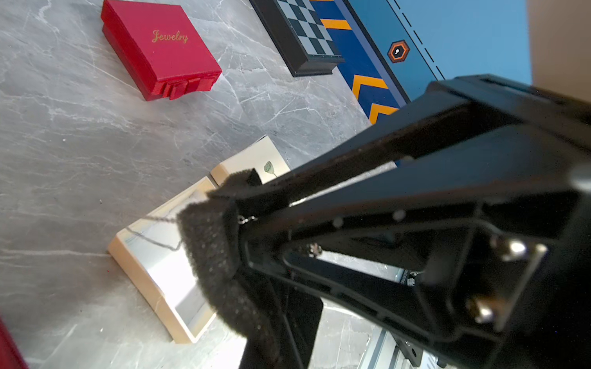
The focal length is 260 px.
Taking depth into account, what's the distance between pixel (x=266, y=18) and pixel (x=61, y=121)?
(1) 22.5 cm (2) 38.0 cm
(2)
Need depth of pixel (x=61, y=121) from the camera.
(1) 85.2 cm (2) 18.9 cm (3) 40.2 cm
(2)
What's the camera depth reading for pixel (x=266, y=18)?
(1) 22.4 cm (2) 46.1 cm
(2)
